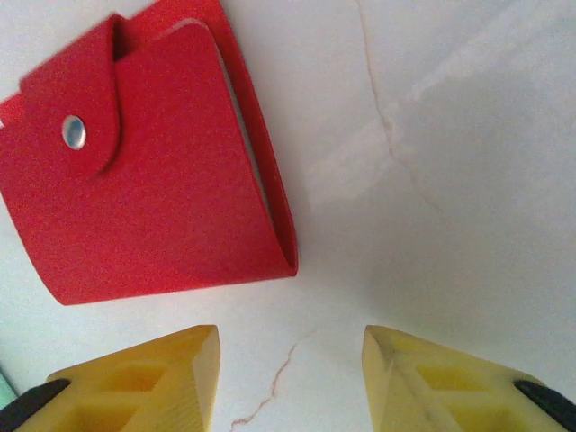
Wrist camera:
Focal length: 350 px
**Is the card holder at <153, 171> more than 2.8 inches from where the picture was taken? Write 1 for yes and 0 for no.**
1

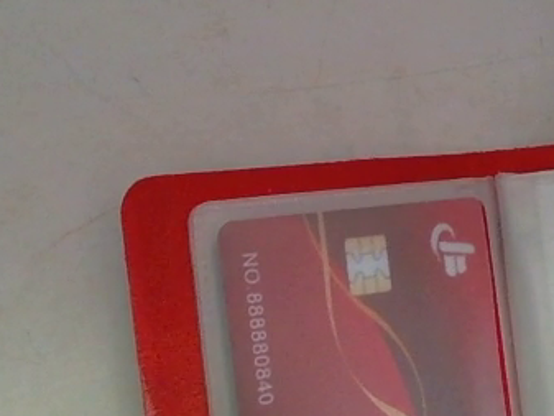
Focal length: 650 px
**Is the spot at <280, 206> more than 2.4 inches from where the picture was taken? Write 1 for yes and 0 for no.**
1

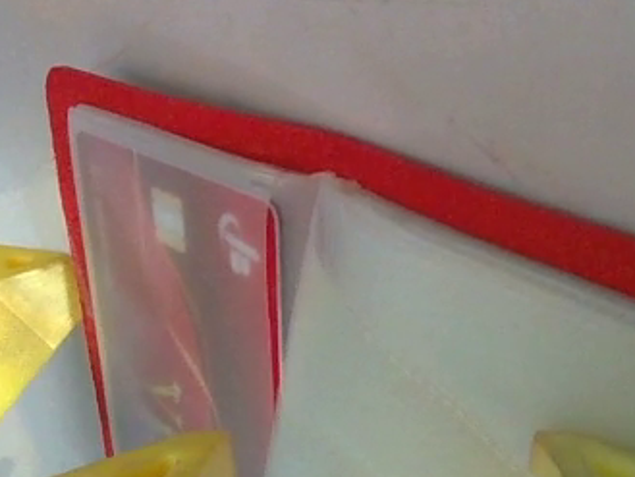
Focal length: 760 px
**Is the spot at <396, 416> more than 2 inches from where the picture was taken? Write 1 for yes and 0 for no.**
1

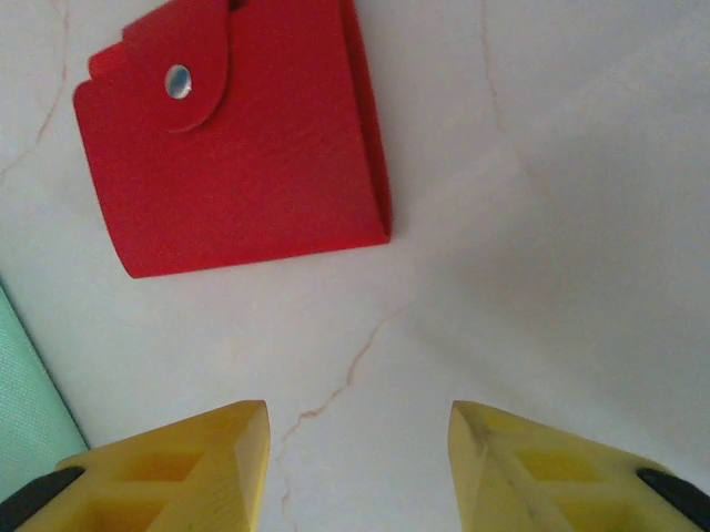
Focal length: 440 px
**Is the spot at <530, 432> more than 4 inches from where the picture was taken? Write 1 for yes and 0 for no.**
0

